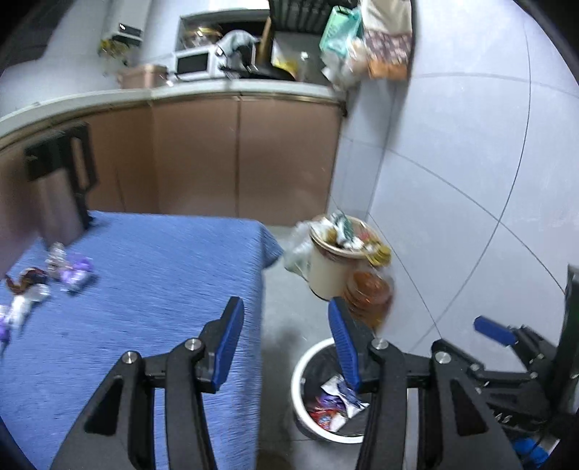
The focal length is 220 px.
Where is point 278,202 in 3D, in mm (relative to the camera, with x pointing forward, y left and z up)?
(1092, 40, 201)

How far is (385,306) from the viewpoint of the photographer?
67.4cm

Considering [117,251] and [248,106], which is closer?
[117,251]

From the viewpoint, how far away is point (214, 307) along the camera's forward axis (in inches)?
9.94

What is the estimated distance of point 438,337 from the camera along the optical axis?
0.417 metres

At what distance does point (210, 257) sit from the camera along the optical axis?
0.333 metres

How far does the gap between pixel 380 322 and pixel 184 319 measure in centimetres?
71.4

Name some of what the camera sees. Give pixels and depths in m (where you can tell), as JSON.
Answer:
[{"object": "blue-clothed table", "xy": [145, 289], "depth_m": 0.259}, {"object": "steel thermos", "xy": [58, 203]}]

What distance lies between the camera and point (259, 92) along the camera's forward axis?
2.583 feet

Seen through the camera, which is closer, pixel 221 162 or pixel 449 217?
pixel 449 217

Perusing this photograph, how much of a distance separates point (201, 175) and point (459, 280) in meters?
1.091

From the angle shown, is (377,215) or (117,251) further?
(377,215)

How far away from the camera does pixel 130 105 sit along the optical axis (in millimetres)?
612

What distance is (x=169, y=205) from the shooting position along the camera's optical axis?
3.516 ft

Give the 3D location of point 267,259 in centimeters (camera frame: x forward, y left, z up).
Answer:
(45.7, 4.0, -3.3)

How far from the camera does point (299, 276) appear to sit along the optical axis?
3.288 ft

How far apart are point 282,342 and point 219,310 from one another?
0.535 m

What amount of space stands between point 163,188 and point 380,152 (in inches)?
41.21
